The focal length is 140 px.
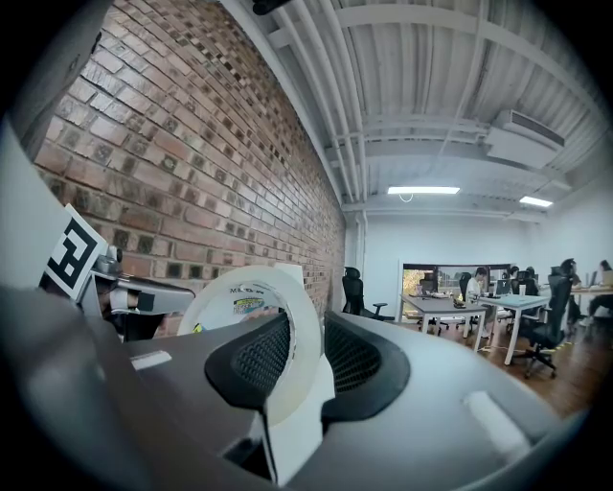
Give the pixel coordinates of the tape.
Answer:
(251,309)

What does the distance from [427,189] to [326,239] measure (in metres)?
1.763

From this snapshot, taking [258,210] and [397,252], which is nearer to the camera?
[258,210]

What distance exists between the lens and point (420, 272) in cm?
282.5

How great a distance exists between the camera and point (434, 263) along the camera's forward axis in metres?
2.673

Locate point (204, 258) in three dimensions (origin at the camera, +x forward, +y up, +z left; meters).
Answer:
(0.435, -0.056, 0.362)

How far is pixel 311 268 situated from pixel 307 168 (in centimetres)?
96.1

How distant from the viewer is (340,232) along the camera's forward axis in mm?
2881

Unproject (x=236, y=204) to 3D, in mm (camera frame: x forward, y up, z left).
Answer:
(560, 159, 307)

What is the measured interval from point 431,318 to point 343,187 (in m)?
3.416

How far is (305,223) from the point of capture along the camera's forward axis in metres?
1.227

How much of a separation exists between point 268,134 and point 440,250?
3.897 meters

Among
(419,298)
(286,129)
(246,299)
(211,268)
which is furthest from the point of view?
(419,298)

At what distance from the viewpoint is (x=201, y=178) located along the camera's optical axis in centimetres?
40.4

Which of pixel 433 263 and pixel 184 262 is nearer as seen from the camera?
pixel 184 262

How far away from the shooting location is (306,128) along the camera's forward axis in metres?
1.189

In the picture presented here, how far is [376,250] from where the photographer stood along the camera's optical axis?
126.19 inches

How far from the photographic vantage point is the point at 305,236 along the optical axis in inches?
48.46
